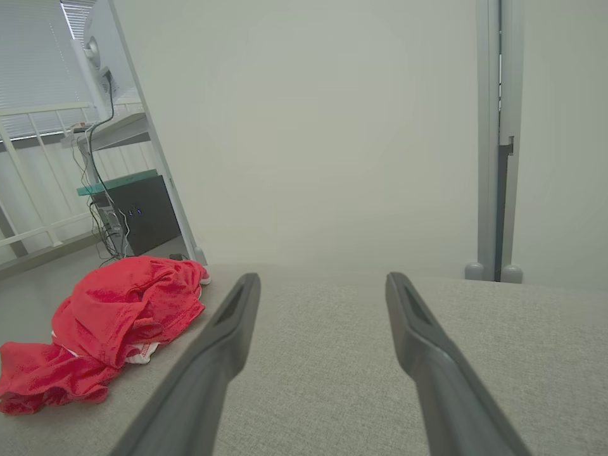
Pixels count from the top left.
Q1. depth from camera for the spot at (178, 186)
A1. About 43.4 in from the camera.

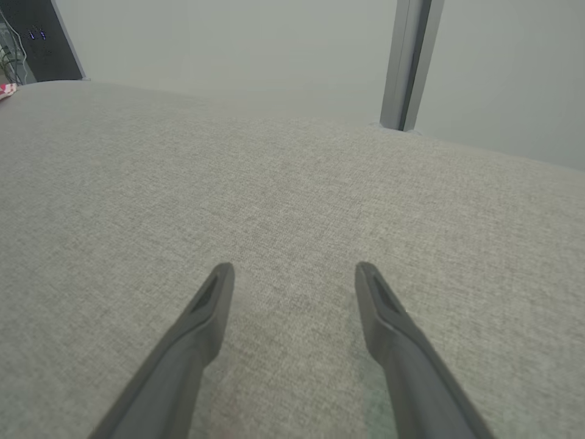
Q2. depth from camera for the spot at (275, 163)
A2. About 7.9 in from the camera.

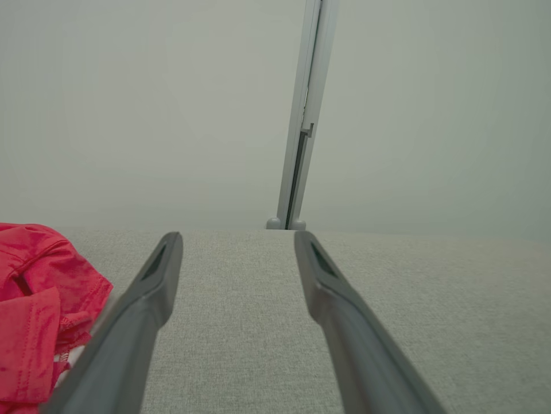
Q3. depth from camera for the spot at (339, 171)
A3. About 30.3 in from the camera.

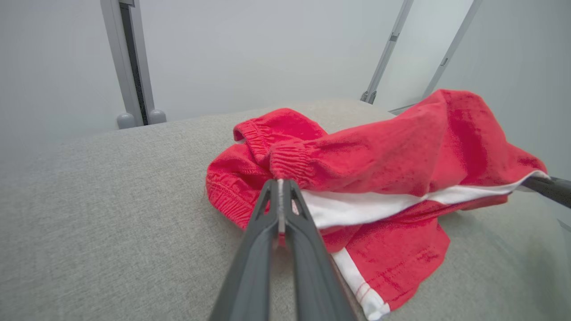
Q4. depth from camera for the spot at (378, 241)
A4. About 6.9 in from the camera.

